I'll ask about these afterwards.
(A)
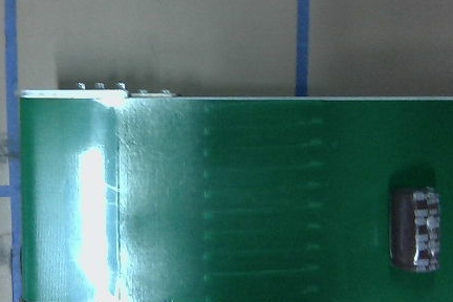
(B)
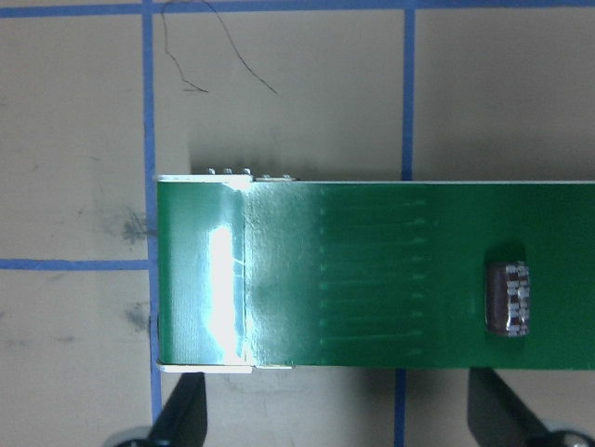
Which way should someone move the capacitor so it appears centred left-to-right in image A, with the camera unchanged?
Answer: Left
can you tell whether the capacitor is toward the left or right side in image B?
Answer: Right
